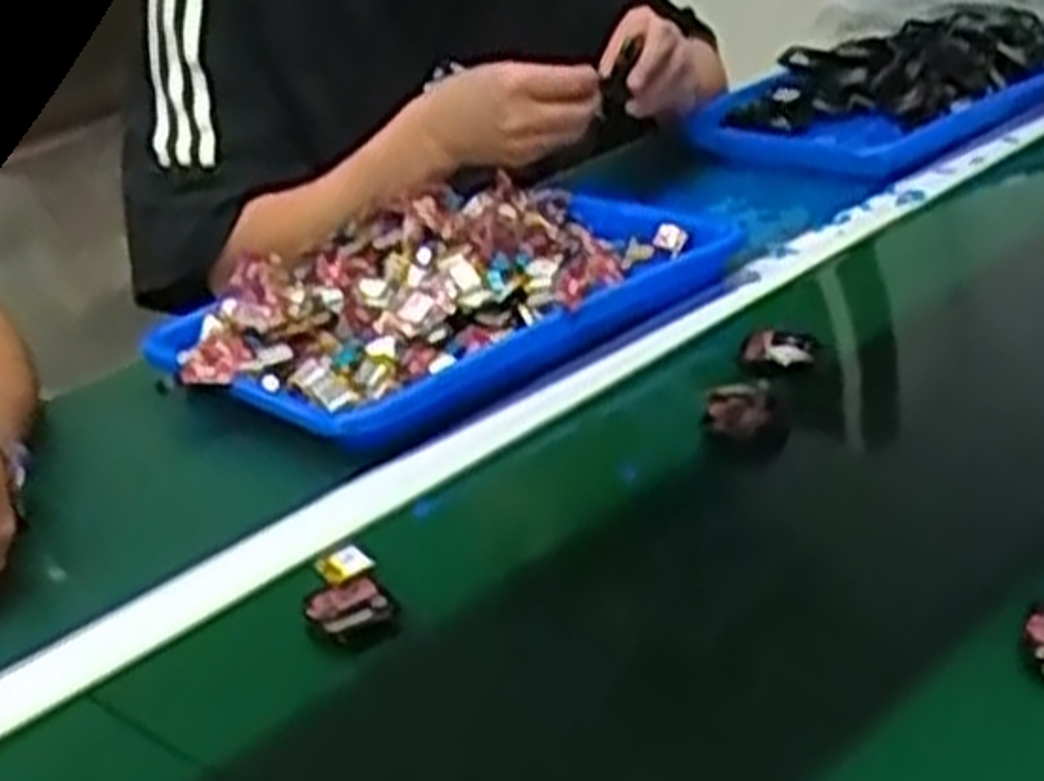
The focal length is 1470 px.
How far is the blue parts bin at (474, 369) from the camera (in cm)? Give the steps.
Endpoints: (230, 396), (743, 236)
Real size ≈ 34.4 cm
Size in pixels = √((743 - 230)² + (396 - 236)²) = 537 px
Depth = focal length × real size / size in pixels = 1470 × 34.4 / 537 = 94.2 cm
